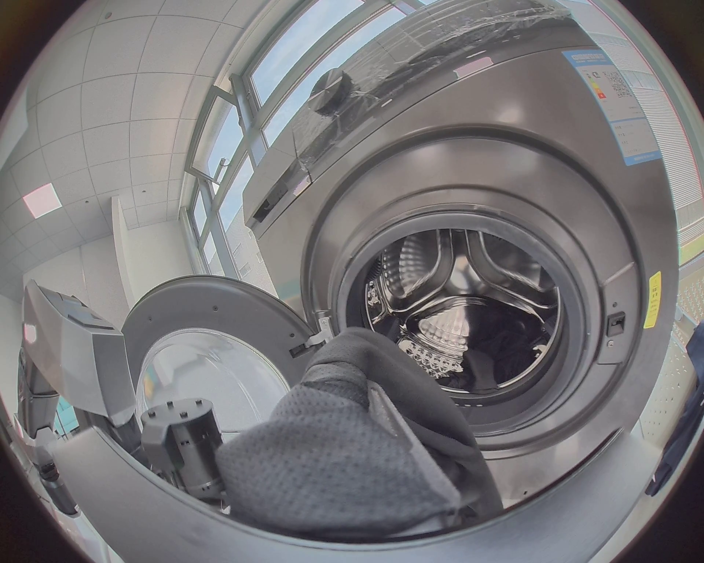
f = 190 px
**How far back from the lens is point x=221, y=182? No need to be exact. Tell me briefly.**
1.85 m, roughly.

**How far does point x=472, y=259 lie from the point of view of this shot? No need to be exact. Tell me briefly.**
Estimated at 0.39 m.

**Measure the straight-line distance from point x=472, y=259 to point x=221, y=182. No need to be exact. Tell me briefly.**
About 2.62 m, straight-line.

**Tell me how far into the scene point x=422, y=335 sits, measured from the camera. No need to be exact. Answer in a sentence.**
Point x=422, y=335 sits about 0.54 m away.

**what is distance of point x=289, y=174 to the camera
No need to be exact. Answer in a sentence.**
It's about 0.23 m away.

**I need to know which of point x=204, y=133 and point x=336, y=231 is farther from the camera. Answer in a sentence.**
Point x=204, y=133 is more distant.

